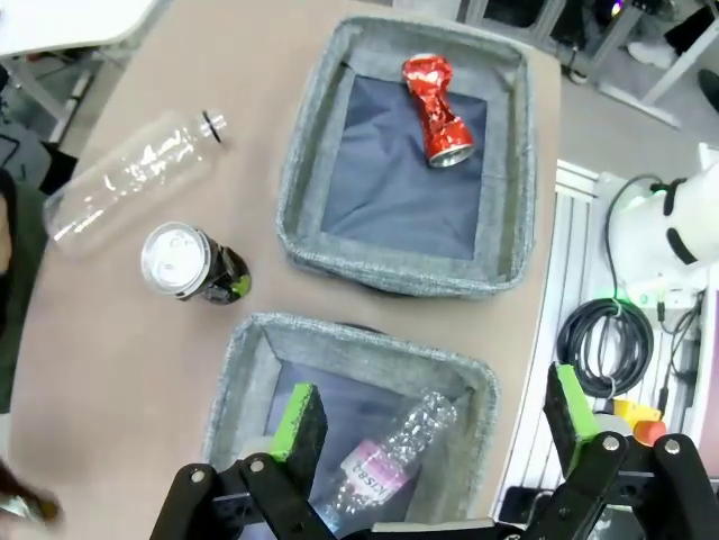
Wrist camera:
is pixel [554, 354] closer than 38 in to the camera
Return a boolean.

true

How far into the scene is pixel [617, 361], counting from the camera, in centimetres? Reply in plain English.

Pixel [617, 361] sits 51.1 cm from the camera.

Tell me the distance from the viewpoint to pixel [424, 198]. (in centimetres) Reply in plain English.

Pixel [424, 198] sits 42.2 cm from the camera.

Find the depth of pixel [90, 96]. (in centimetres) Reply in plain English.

The range from the camera to pixel [90, 96] is 143.3 cm.

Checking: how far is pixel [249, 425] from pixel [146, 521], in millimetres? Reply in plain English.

The distance of pixel [249, 425] from pixel [146, 521] is about 187 mm.

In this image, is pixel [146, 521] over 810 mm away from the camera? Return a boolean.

false

